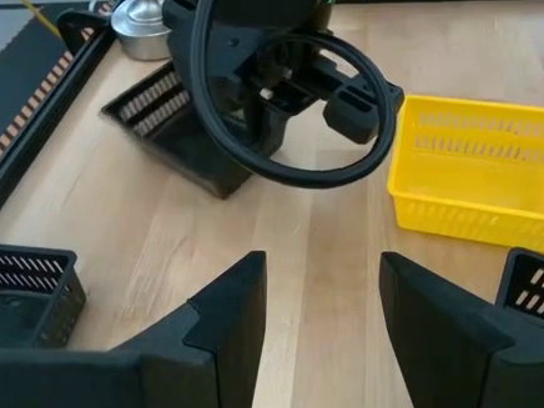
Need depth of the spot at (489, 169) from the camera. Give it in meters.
That's 0.348m.
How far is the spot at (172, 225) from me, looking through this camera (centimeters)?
Its depth is about 35.5cm.
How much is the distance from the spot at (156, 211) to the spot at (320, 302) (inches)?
Close to 6.7in.
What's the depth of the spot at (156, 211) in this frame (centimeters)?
The spot at (156, 211) sits about 36.7cm away.
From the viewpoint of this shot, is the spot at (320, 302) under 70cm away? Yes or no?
yes
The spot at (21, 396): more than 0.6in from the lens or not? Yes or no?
yes
